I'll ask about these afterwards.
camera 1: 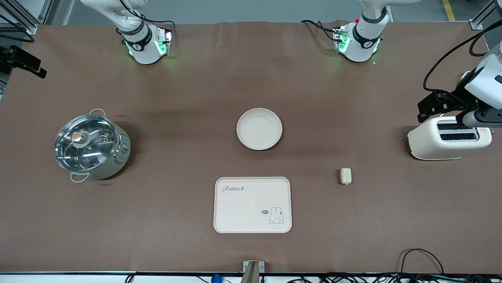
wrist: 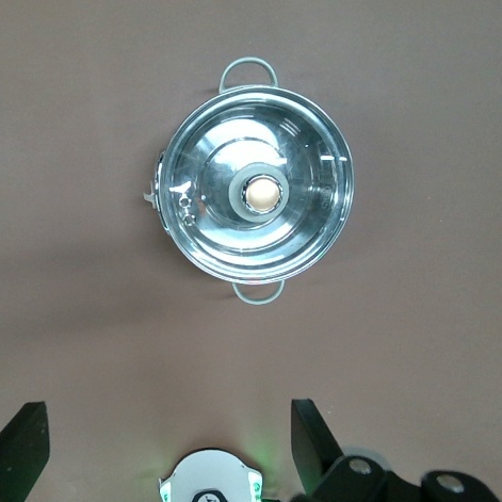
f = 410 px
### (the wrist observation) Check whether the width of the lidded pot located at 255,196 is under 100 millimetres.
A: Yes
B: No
B

